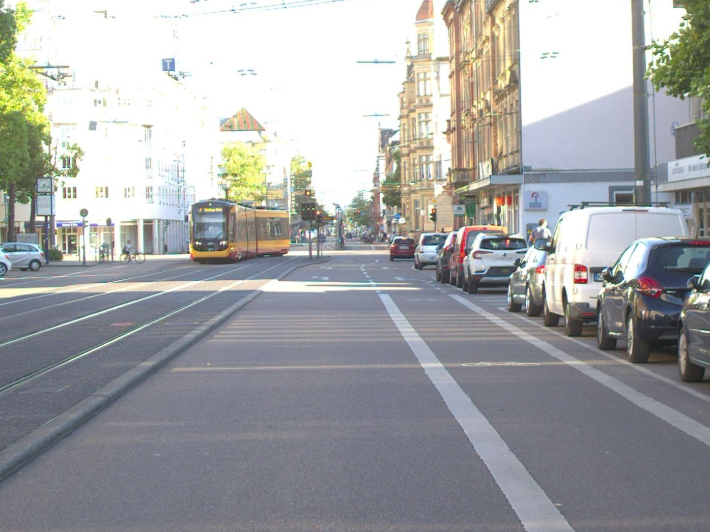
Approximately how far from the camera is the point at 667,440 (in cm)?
1318

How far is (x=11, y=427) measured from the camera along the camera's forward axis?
45.5ft

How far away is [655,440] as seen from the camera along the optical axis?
1319 centimetres

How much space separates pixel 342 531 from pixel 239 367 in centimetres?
1109

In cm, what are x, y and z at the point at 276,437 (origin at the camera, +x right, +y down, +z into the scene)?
(-61, 133, 1359)

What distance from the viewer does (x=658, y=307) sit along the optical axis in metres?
19.8

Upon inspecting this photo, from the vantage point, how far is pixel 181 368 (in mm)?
20047

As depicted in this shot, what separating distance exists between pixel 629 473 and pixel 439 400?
507 cm

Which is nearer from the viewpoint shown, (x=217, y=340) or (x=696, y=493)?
(x=696, y=493)

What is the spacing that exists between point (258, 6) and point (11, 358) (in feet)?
75.1

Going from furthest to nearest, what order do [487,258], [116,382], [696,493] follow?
1. [487,258]
2. [116,382]
3. [696,493]

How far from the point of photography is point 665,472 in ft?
37.4

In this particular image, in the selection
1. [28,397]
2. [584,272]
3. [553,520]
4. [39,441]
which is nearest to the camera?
[553,520]

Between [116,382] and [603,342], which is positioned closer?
[116,382]

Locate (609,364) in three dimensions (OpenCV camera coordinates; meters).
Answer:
(2.96, 1.14, 20.20)

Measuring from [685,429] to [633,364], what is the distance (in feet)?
20.4

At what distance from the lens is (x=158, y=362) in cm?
1996

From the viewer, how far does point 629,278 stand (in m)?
22.1

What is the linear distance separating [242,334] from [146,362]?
6522 millimetres

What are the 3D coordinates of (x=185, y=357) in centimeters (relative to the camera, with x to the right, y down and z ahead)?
(-204, 110, 2102)

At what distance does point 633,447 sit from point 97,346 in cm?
1210

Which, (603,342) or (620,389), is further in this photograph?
(603,342)

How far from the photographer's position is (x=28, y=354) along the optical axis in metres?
22.4
